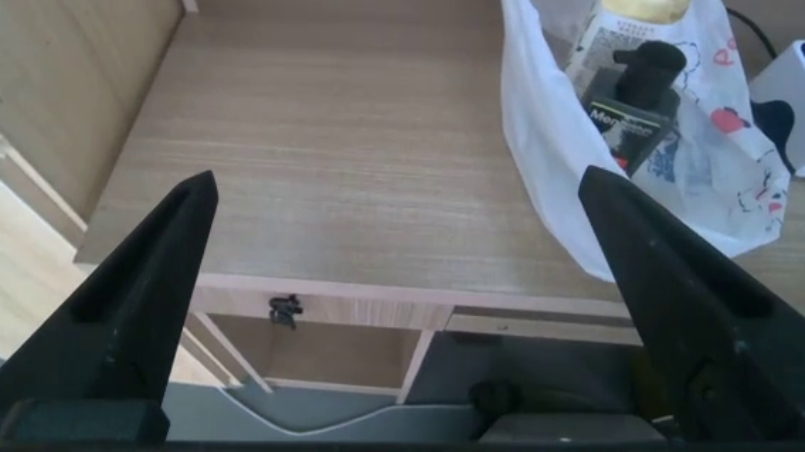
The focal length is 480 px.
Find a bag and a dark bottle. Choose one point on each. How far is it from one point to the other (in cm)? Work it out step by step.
Bag: pixel (716, 176), depth ≈ 38.1 cm
Dark bottle: pixel (631, 99), depth ≈ 32.5 cm
Difference in the image plane ≈ 11.4 cm
Depth difference = 38.1 − 32.5 = 5.6 cm
Total distance = √(difference in the image plane² + depth difference²) = √(11.4² + 5.6²) = 12.7 cm
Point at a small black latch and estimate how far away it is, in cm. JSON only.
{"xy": [285, 305], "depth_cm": 40.1}
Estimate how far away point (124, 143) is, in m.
0.457
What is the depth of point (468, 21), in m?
0.531
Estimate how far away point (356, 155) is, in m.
0.426
